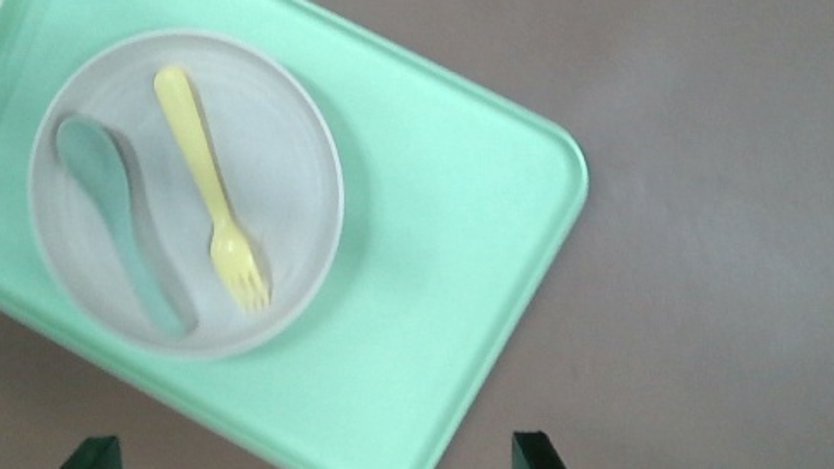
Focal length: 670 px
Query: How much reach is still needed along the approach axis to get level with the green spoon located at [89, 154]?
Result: Roughly 0.244 m
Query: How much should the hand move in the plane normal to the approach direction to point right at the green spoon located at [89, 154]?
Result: Left by 0.151 m, up by 0.062 m
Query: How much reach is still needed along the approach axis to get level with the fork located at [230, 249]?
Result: Roughly 0.250 m
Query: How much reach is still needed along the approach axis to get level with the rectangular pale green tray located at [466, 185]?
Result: Roughly 0.240 m
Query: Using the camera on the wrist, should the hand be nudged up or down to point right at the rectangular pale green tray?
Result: Up
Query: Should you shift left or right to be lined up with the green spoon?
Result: Left
